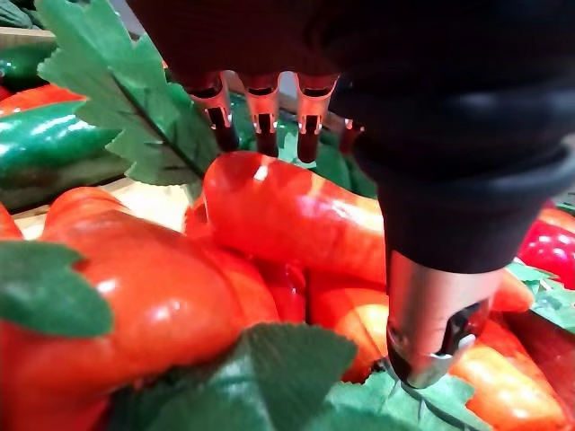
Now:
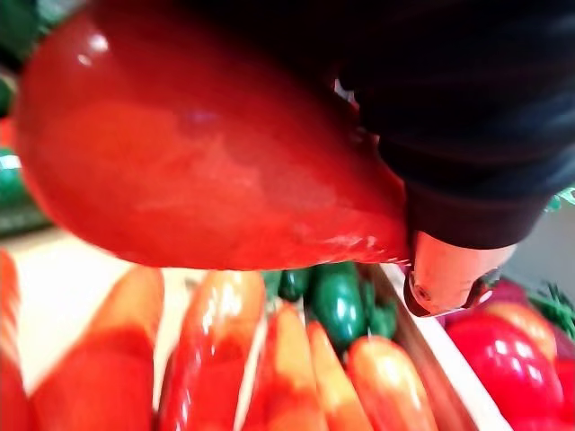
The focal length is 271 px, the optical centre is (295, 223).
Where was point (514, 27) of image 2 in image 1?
on the gripper
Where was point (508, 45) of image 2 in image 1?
on the gripper
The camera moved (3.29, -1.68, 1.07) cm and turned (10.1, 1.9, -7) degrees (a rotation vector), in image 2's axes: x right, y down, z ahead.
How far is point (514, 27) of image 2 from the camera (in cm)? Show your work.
Match in image 1: it moves with the camera, so can't triangulate
Estimated depth ≈ 3.7 cm
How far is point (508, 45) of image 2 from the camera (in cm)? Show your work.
Match in image 1: it moves with the camera, so can't triangulate
Estimated depth ≈ 3.9 cm
